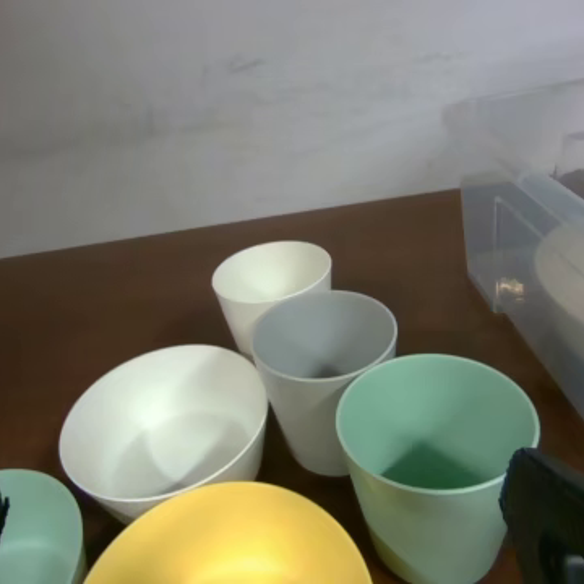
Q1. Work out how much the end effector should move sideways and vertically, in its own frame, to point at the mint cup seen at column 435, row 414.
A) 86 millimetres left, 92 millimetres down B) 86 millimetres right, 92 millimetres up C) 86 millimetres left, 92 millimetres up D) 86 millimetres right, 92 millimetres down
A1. D

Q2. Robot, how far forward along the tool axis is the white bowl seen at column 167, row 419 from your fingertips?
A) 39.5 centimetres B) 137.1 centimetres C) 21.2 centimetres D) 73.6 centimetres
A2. C

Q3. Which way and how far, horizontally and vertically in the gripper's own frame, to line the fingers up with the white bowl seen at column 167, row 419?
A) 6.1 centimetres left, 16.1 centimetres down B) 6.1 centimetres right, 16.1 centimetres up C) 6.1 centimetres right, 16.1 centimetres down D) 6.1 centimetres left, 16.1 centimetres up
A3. A

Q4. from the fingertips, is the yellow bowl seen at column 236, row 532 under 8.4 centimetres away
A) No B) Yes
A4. A

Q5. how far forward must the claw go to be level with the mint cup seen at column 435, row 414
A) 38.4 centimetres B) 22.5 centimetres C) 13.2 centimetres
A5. C

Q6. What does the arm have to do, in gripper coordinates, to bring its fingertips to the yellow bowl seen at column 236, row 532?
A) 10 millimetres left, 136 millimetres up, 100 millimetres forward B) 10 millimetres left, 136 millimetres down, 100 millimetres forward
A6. B

